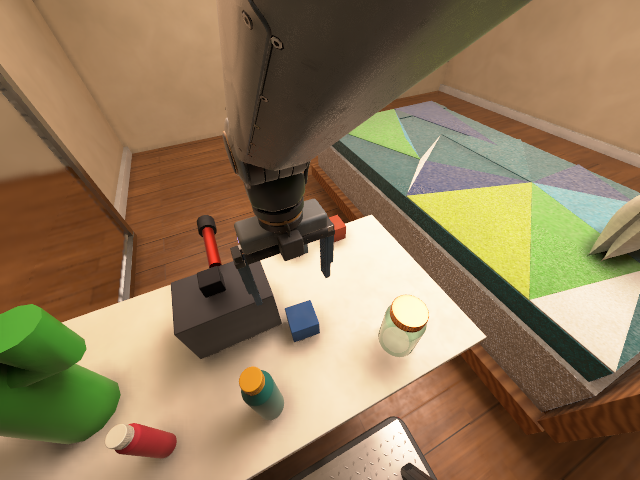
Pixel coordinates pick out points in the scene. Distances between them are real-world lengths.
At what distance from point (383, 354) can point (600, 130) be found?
145.73 inches

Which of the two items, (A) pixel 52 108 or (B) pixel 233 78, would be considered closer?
(B) pixel 233 78

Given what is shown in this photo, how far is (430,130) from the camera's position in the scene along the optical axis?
5.825ft

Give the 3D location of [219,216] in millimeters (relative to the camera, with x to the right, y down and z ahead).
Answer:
(-827, -193, 2066)

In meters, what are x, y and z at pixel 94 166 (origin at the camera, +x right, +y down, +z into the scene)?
(-1.764, -0.575, 1.962)

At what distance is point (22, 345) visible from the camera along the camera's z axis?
0.935 ft

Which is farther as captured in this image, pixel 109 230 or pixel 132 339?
pixel 109 230

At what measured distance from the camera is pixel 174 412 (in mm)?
461

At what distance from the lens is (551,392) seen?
2.829 ft

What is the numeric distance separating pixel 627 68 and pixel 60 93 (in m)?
4.769

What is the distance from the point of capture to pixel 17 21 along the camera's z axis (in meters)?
1.630

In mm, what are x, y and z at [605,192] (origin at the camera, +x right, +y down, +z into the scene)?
(1404, -234, 1234)

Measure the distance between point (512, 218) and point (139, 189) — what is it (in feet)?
9.408

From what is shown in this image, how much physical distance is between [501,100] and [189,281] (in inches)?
170.65

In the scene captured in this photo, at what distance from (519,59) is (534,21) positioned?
344 millimetres

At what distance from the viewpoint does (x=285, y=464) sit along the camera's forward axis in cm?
101.0

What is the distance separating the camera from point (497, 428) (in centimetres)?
107.2

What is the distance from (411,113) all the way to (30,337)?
2.275 metres

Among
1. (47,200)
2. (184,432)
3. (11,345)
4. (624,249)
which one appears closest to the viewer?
(11,345)

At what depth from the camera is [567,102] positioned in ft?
8.996

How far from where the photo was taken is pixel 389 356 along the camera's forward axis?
0.518m

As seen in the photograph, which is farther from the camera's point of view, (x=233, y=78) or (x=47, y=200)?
(x=47, y=200)

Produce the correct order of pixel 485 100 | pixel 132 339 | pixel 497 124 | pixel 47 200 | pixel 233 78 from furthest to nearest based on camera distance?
1. pixel 485 100
2. pixel 497 124
3. pixel 47 200
4. pixel 132 339
5. pixel 233 78
